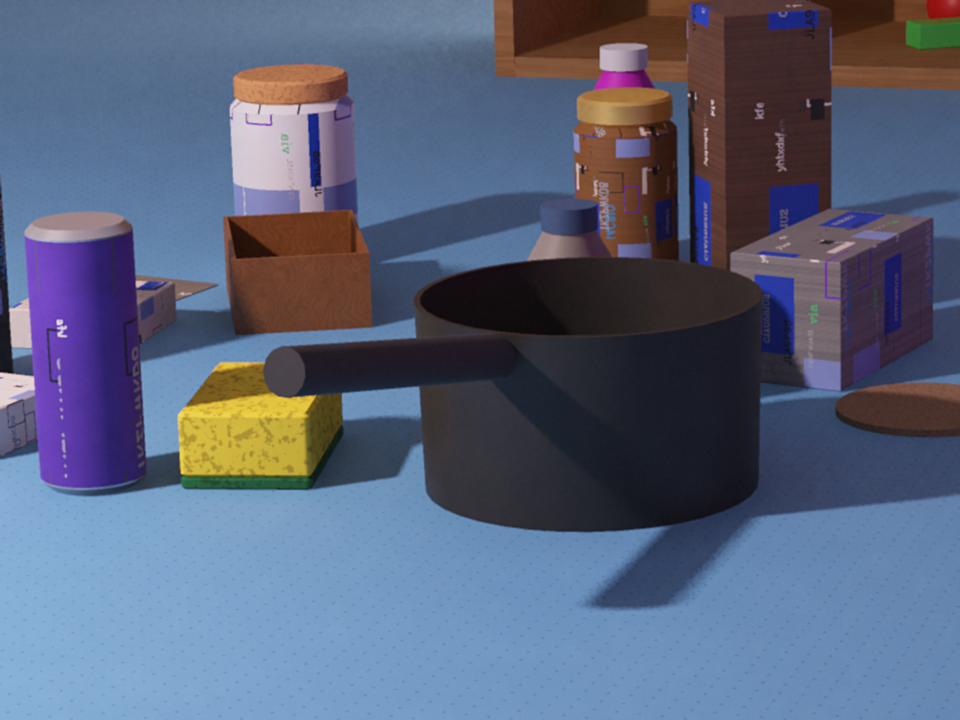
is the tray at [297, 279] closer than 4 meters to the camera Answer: Yep.
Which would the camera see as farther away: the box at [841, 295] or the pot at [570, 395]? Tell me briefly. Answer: the box
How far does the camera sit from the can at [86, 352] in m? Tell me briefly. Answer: 1.55 meters.
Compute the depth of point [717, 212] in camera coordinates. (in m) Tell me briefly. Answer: Somewhere near 1.85 meters.
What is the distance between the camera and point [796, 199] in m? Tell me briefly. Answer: 1.85 meters from the camera.
